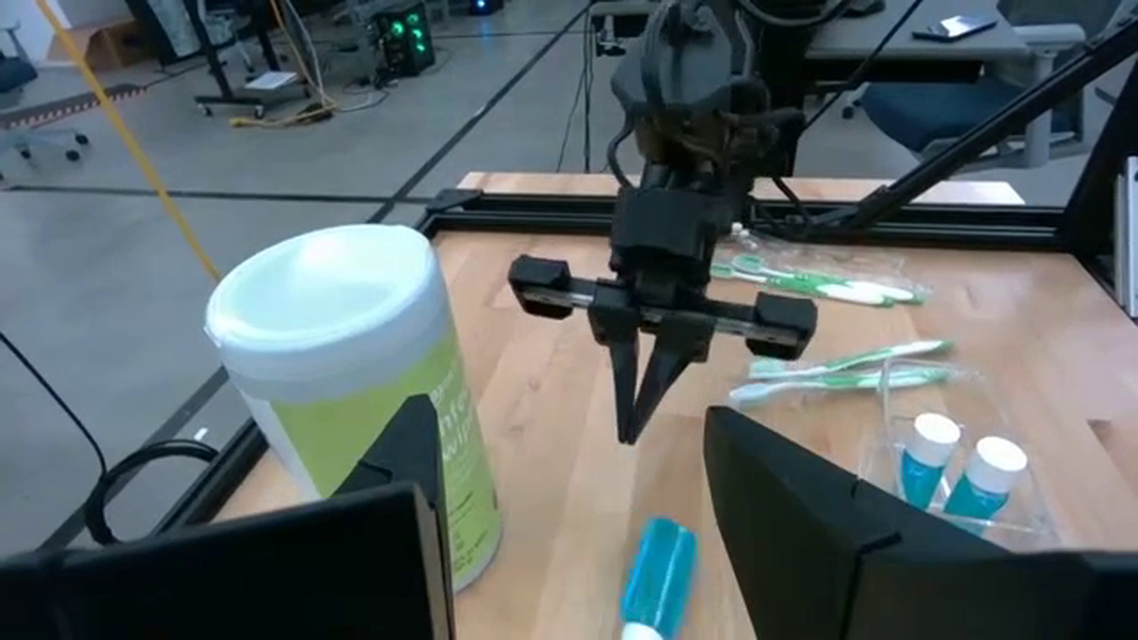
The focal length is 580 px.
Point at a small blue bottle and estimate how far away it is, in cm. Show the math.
Pixel: (982, 491)
Edge pixels: (969, 515), (1008, 441)
Size in pixels = sqrt((1008 - 969)^2 + (515 - 441)^2) = 84 px
Physical size: about 4.6 cm
Distance = focal length * physical size / size in pixels = 580 * 4.6 / 84 = 31.8 cm
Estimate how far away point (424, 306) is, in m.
0.253
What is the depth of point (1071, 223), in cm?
59.3
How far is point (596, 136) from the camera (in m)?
3.184
